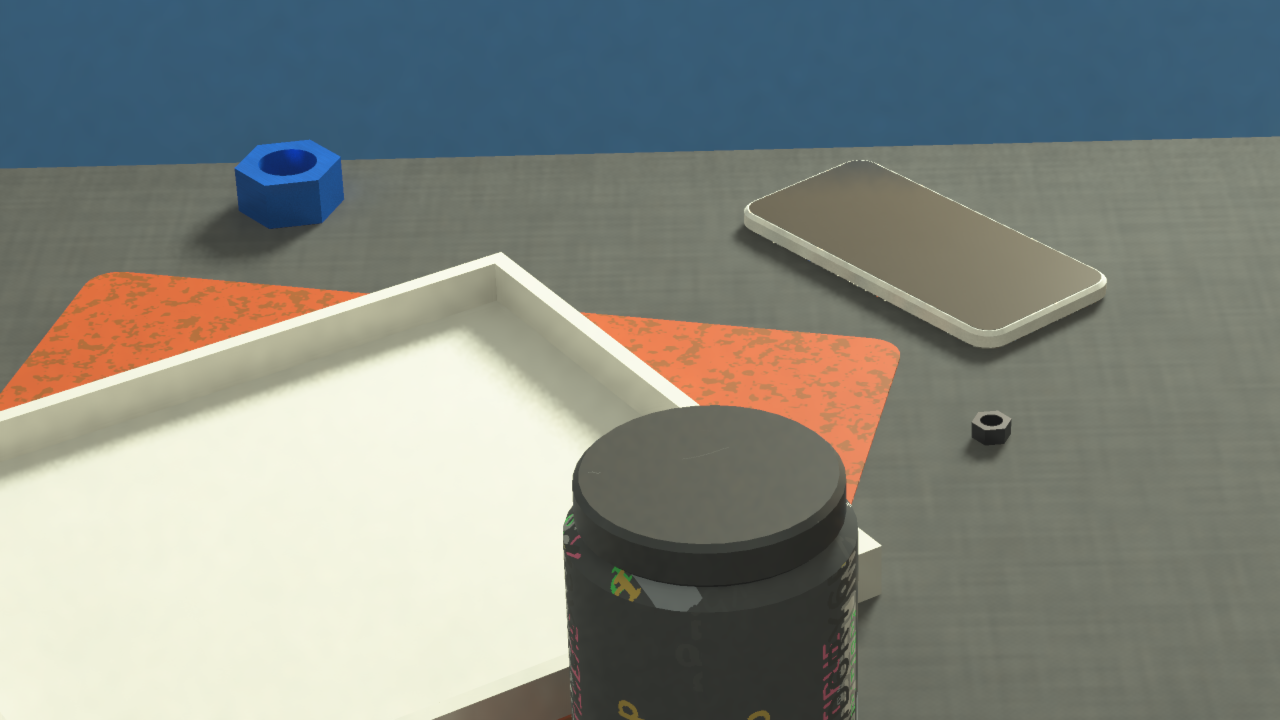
For my depth test, please say which of the nut at (x=289, y=184) and the jar at (x=711, y=571) is the farther object.
The nut

please estimate depth for the phone at (x=926, y=253)
Roughly is fine.
Roughly 1.3 metres

which one closer to camera, point (x=1250, y=243) or point (x=558, y=633)?
Point (x=558, y=633)

How far from the camera would you say point (x=1179, y=64) is? Roughly is fine.
Roughly 1.7 metres

hey which is further back, point (x=224, y=545) or point (x=759, y=709)
Point (x=224, y=545)

